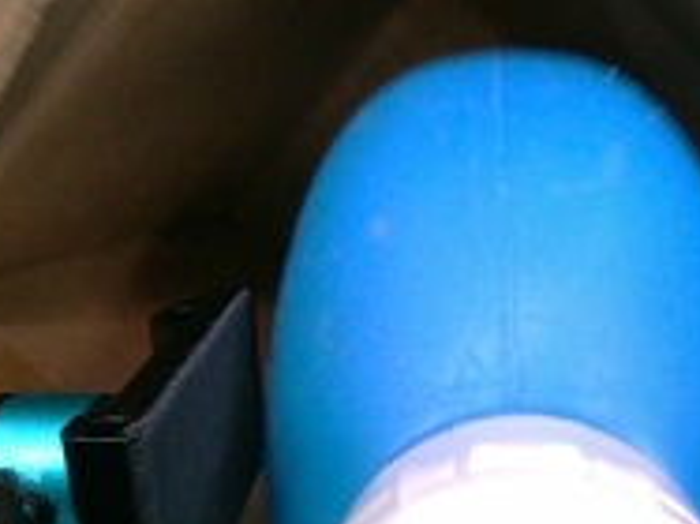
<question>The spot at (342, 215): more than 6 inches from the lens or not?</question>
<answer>Nope</answer>
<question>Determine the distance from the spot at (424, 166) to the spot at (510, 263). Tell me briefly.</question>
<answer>Roughly 0.6 inches.</answer>
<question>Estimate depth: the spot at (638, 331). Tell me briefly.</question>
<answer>Somewhere near 3.1 inches.</answer>
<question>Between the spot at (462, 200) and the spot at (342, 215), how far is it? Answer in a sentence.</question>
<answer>It comes to 0.5 inches.</answer>
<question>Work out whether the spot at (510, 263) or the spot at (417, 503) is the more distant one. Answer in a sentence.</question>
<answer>My answer is the spot at (510, 263).</answer>
